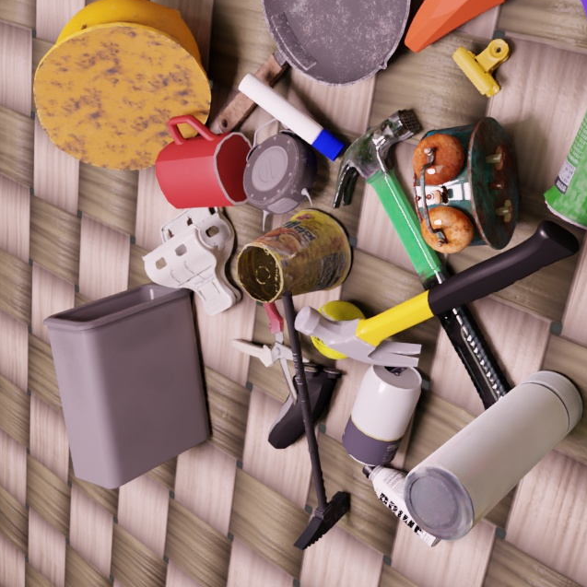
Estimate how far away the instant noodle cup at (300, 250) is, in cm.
96.0
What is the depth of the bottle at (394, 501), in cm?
96.8
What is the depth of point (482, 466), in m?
0.726
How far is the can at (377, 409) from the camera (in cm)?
94.5
